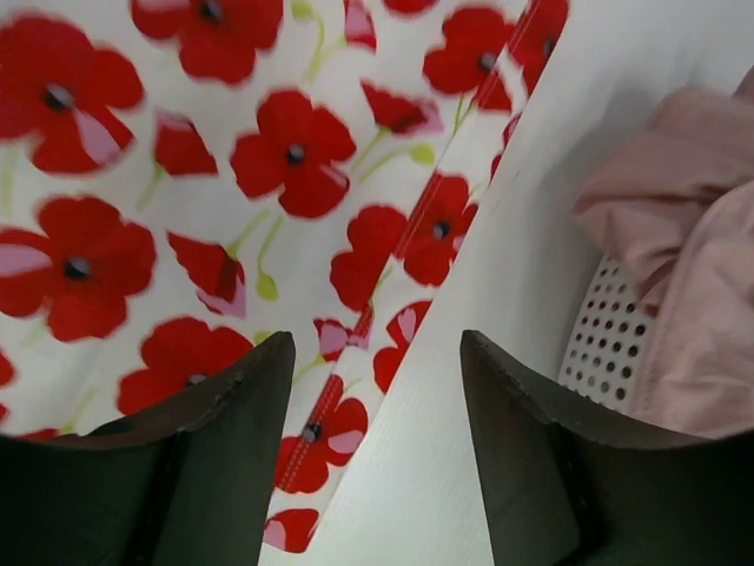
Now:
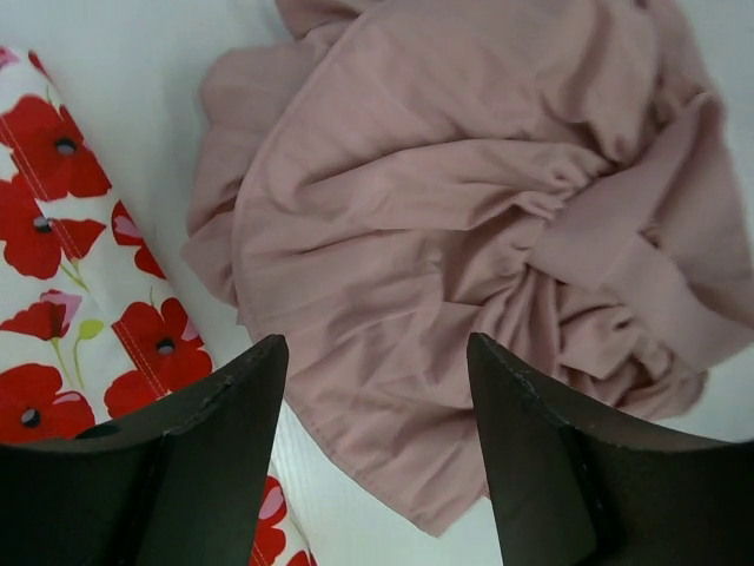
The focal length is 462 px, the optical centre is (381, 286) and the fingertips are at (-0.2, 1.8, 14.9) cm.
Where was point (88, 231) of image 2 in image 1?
[502, 103]
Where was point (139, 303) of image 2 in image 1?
[465, 183]
